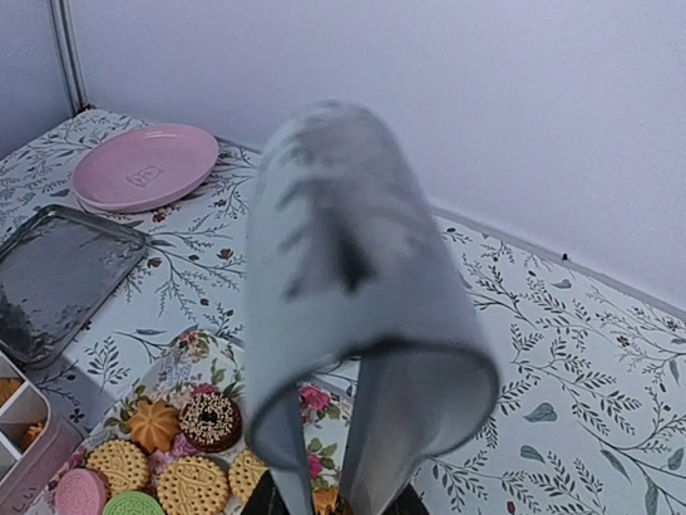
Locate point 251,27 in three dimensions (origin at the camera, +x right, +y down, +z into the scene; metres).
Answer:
(-0.112, -0.289, 0.475)

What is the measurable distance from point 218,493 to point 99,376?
5.84 inches

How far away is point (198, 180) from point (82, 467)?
33.6cm

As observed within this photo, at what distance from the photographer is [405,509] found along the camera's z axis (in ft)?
0.23

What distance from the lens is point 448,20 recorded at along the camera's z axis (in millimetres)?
376

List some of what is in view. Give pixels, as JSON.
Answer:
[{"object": "sheet", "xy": [351, 294]}]

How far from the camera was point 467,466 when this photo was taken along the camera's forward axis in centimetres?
27.7

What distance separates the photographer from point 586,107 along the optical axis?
1.187ft

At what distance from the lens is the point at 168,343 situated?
0.34 meters

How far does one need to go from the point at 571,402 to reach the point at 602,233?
21.6cm

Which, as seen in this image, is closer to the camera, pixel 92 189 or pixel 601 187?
pixel 601 187

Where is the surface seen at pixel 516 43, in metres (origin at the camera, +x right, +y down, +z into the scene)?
(0.170, -0.208, 0.359)

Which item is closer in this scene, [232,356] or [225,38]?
[232,356]

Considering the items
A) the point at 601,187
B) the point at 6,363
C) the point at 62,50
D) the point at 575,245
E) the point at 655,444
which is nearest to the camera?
the point at 6,363

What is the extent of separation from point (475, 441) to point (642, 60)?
370 millimetres

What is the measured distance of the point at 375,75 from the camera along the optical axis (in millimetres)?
450

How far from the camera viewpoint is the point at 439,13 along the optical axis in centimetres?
37.5

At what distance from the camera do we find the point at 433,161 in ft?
1.59
